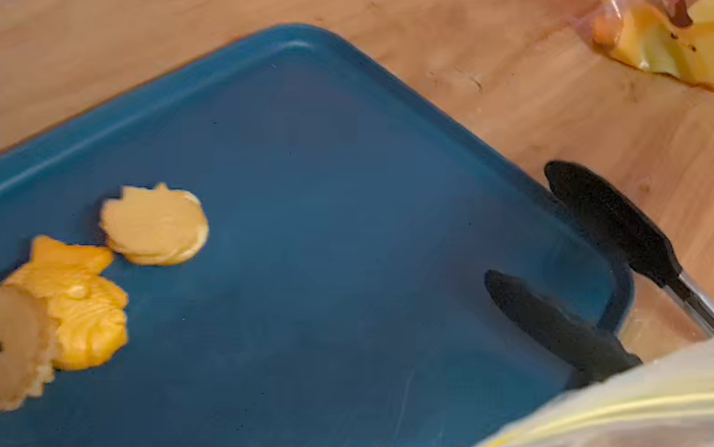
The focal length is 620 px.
> Would you say the point at (114, 299) or the point at (588, 91) is farther from the camera? Tell me briefly.
The point at (588, 91), by depth.
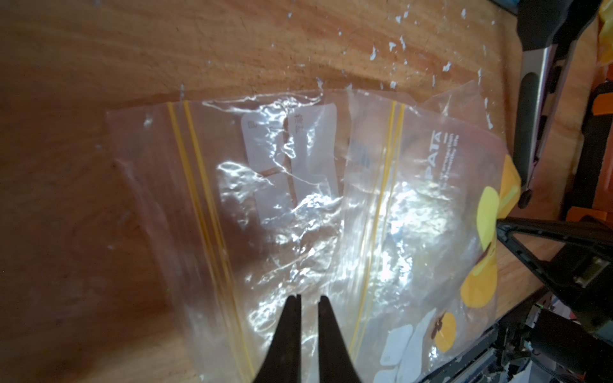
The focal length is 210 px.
> Would you say the point at (510, 310) or the point at (214, 240) is farther from the camera? Tell me briefly.
The point at (510, 310), by depth.
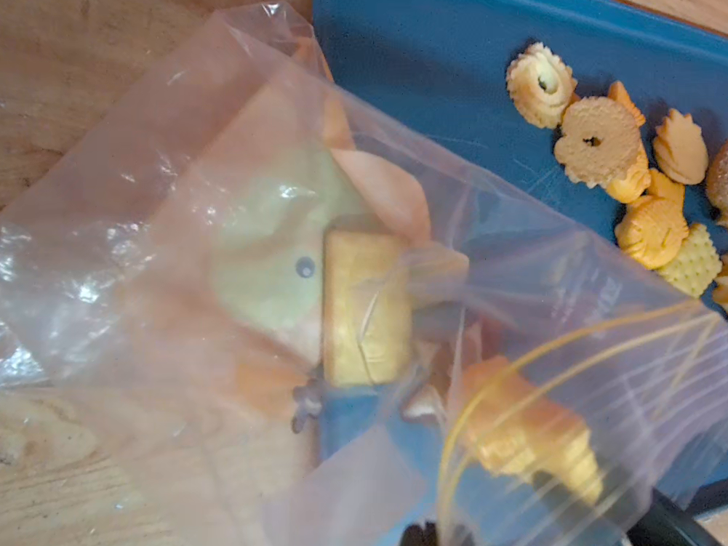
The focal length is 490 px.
> Would you say the blue tray at (418, 24) or the point at (36, 484) is farther from the camera? Tell me briefly.
The blue tray at (418, 24), by depth.
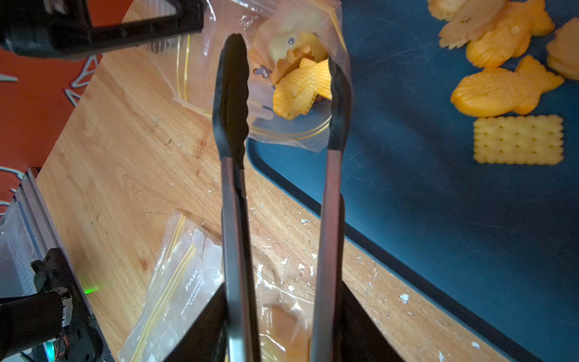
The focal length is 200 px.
> Would you say the point at (169, 129) or the point at (381, 346) is farther from the camera? Tell me briefly.
The point at (169, 129), by depth.
